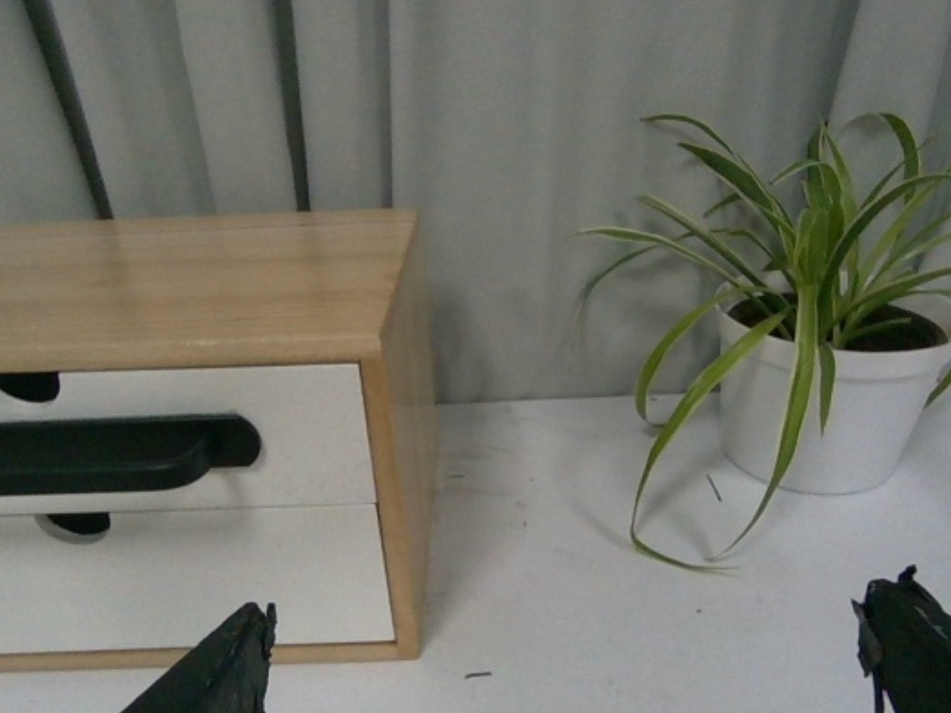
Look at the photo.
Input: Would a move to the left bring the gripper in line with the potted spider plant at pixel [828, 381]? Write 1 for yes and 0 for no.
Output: 0
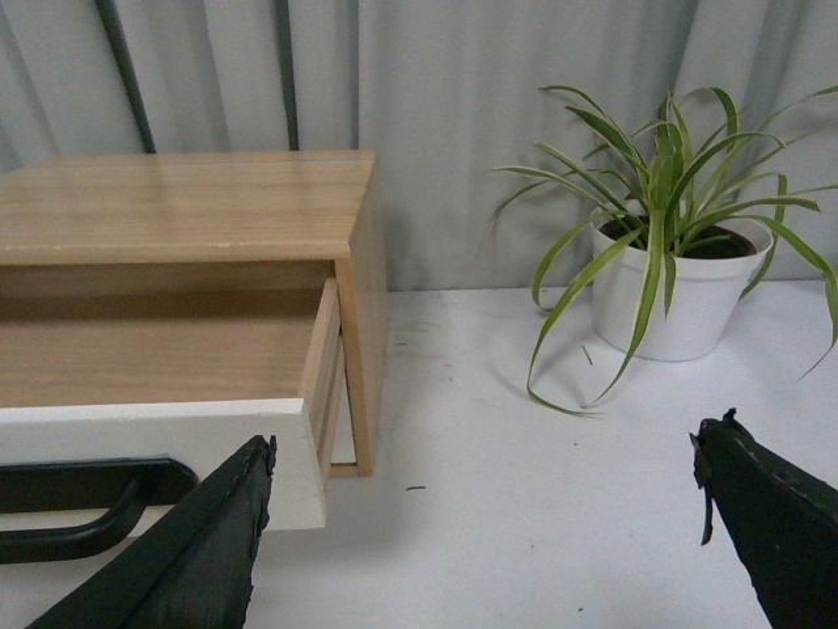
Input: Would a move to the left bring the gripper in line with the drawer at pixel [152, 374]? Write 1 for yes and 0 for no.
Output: 1
